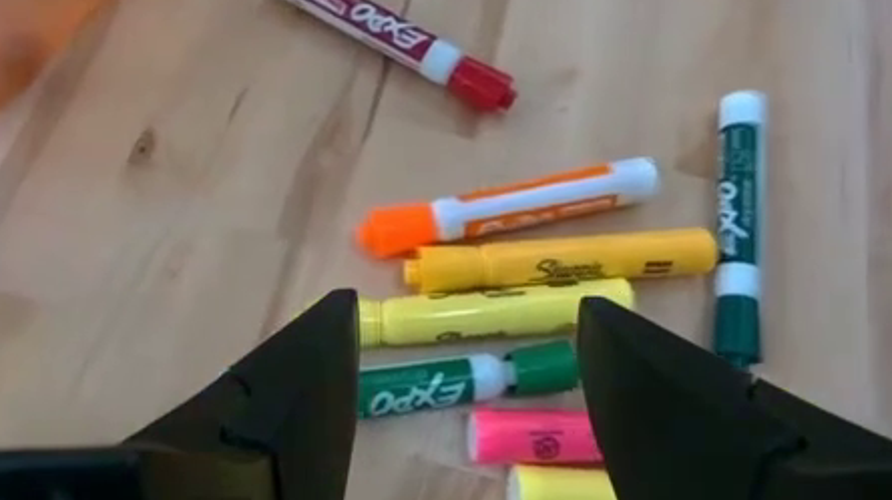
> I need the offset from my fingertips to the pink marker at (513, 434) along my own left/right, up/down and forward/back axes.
You'd move 2.2 cm to the right, 9.3 cm down and 8.6 cm forward.
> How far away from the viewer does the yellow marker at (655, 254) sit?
Roughly 25.3 cm.
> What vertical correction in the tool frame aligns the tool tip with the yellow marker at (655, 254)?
The TCP, moving up or down in the gripper's frame to center on the yellow marker at (655, 254), needs to go 4.8 cm down.
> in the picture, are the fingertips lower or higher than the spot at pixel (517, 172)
The fingertips are lower in the picture.
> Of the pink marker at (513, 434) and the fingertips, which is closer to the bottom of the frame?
The pink marker at (513, 434) is nearer the bottom of the frame than the fingertips.
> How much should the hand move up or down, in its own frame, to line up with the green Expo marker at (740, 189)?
The gripper's vertical error to the green Expo marker at (740, 189), expressed in its own frame, is 2.9 cm down.
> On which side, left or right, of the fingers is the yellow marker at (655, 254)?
Confirmed: right.
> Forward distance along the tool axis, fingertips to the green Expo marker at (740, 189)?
Around 15.9 cm forward.
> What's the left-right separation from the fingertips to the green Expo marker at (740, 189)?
Best guess: 12.3 cm to the right.
